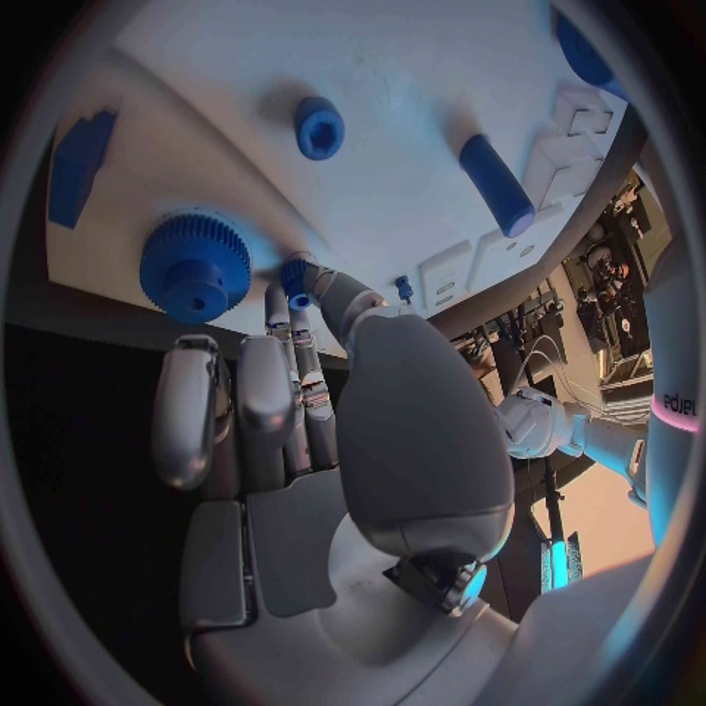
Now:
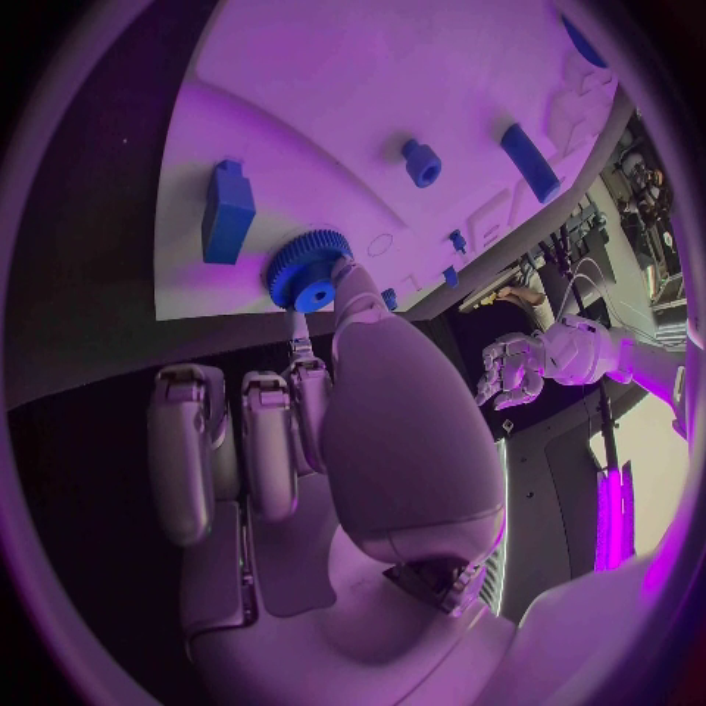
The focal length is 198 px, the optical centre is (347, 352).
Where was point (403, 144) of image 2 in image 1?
[298, 104]
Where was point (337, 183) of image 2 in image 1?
[224, 156]
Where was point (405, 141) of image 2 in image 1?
[300, 100]
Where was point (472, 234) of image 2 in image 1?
[423, 286]
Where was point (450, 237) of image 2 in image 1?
[396, 283]
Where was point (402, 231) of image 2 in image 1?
[327, 254]
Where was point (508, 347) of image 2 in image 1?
hidden
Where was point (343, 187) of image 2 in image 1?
[233, 164]
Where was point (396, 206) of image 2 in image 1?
[301, 204]
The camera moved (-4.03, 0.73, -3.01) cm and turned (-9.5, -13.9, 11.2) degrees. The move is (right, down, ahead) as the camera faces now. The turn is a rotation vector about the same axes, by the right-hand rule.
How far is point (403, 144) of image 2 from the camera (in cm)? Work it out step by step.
Same point in image 1: (298, 104)
Lens distortion: too large to triangulate
Depth by eye ≈ 6.4 cm
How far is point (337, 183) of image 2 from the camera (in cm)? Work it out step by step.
Same point in image 1: (224, 156)
Lens distortion: too large to triangulate
Depth by eye ≈ 8.3 cm
